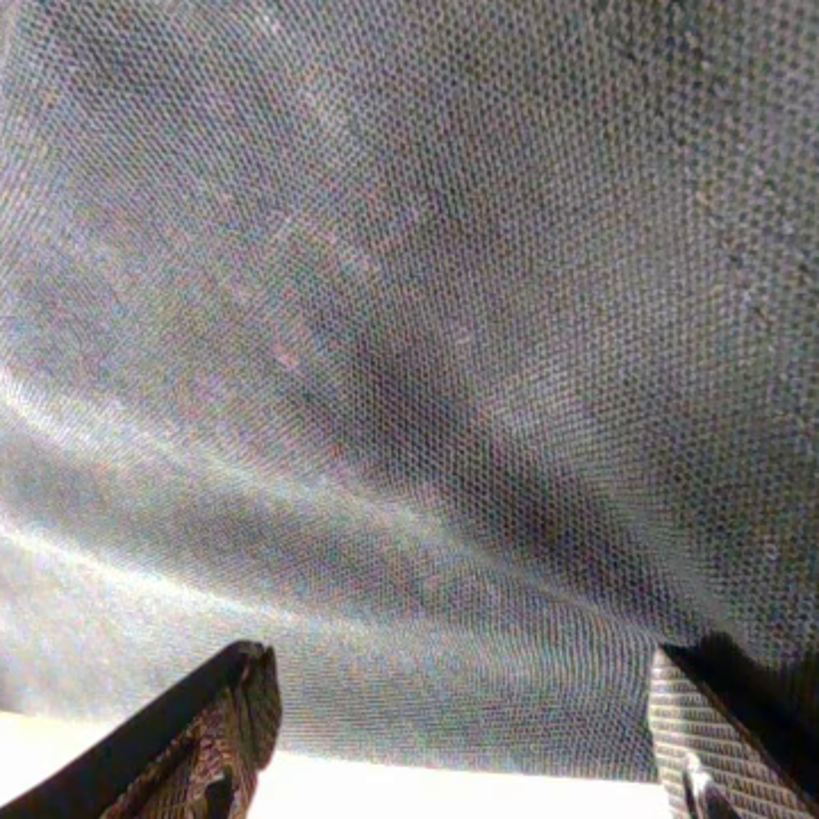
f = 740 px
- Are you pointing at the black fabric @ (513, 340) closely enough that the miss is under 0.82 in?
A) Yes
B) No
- B
